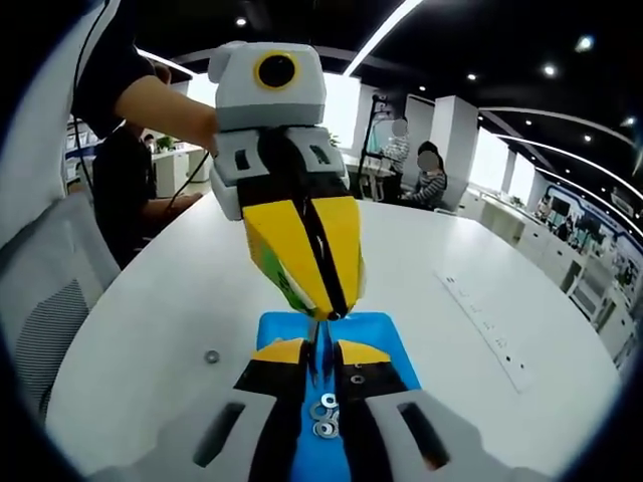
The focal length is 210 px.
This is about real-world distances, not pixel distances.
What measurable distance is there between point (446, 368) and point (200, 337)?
0.282 meters

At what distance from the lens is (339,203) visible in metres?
0.092

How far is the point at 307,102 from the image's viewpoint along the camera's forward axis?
122 millimetres

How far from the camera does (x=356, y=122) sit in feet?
12.576

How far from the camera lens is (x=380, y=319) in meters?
0.193

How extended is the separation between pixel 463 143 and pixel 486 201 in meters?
1.813

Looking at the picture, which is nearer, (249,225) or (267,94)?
(249,225)

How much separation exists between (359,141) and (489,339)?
4.473m

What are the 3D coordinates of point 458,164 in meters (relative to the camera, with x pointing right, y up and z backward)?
(2.694, 1.609, -3.347)

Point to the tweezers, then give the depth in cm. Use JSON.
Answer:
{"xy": [328, 353], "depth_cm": 9.9}

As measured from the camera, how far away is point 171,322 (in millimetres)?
192

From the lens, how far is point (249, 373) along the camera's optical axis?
0.229 feet

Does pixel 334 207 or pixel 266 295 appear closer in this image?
pixel 334 207

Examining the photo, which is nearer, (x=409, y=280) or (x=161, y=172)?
(x=409, y=280)

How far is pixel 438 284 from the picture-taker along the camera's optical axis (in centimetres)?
34.2

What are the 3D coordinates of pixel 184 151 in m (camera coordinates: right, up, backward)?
(-2.331, 1.596, -2.775)

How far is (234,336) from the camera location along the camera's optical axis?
0.202 meters

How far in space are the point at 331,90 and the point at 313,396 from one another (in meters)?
4.661
